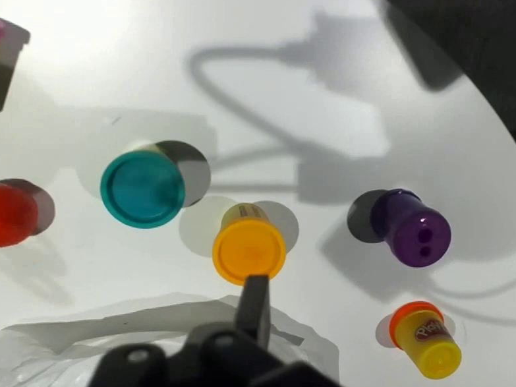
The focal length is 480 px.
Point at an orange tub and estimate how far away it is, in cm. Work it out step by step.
Pixel: (250, 246)
Edge pixels: (213, 249), (281, 236)
Size in pixels = √((281 − 213)² + (249 − 236)²) = 69 px
True size ≈ 4.8 cm
Distance from the camera = focal length × true size / size in pixels = 480 × 4.8 / 69 = 33.4 cm
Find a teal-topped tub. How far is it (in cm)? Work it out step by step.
Pixel: (142, 188)
Edge pixels: (106, 208), (179, 171)
Size in pixels = √((179 − 106)² + (208 − 171)²) = 82 px
True size ≈ 5.1 cm
Distance from the camera = focal length × true size / size in pixels = 480 × 5.1 / 82 = 29.9 cm
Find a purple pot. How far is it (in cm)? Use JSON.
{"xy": [418, 236], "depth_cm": 35.5}
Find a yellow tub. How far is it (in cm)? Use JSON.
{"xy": [428, 345], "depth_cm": 39.8}
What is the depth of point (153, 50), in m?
0.32
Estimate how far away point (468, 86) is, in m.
0.38
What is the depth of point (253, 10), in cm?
32.6
